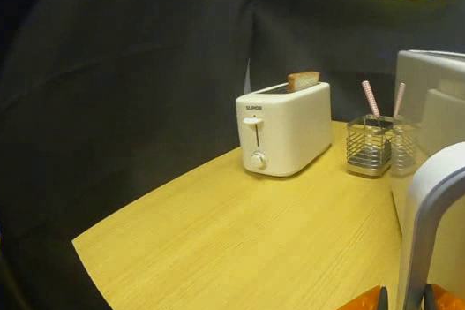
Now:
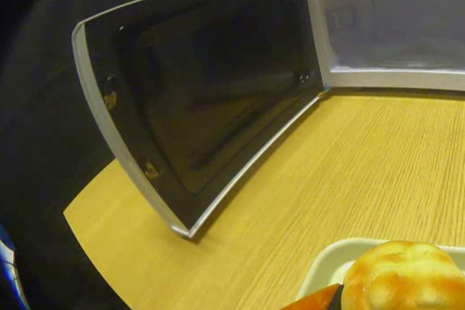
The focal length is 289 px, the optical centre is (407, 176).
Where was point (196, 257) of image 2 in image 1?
out of view
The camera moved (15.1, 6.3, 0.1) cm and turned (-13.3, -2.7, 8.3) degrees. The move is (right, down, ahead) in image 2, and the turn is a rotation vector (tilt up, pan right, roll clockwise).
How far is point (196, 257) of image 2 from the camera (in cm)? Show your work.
Match in image 1: out of view, so can't triangulate
Estimated depth ≈ 21.7 cm
